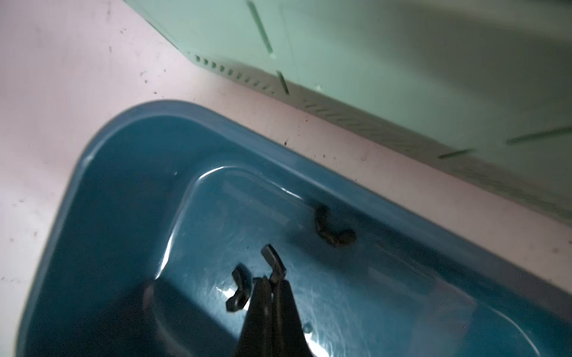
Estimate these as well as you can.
How distant is the mint-green file holder at pixel (x=402, y=62) from the black wing nut at pixel (x=240, y=289)?
A. 4 cm B. 7 cm C. 2 cm D. 14 cm
D
How distant is the spot at pixel (x=244, y=71) from the spot at pixel (x=501, y=244)?
A. 16 cm B. 11 cm C. 7 cm D. 5 cm
A
How distant is the spot at pixel (x=394, y=116) from the spot at pixel (x=492, y=243)?
A. 18 cm B. 2 cm C. 4 cm D. 9 cm
D
How distant is the spot at pixel (x=62, y=59) from the spot at pixel (x=165, y=114)?
A. 20 cm B. 35 cm
A
I want to know how far the spot at pixel (x=145, y=77) is from the camera.
A. 30 cm B. 16 cm C. 8 cm
B
How far does the camera sit from the black wing nut at pixel (x=240, y=289)?
A. 13 cm B. 6 cm
A
What's farther from the viewpoint: the mint-green file holder at pixel (x=402, y=62) or the spot at pixel (x=165, y=114)?
A. the spot at pixel (x=165, y=114) B. the mint-green file holder at pixel (x=402, y=62)
A
